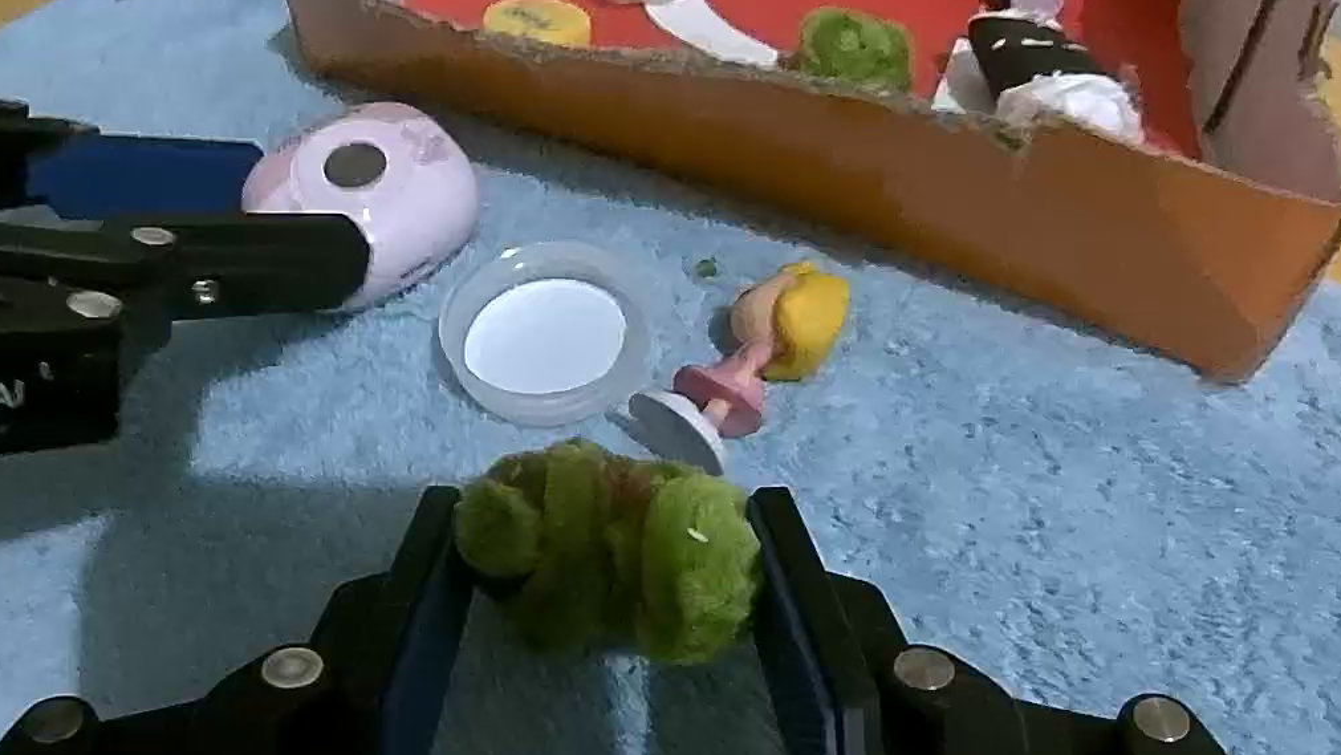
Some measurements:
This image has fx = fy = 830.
<question>I'm trying to figure out if the blonde figurine or the green fuzzy toy is closer to the camera. Which?</question>
<answer>The green fuzzy toy.</answer>
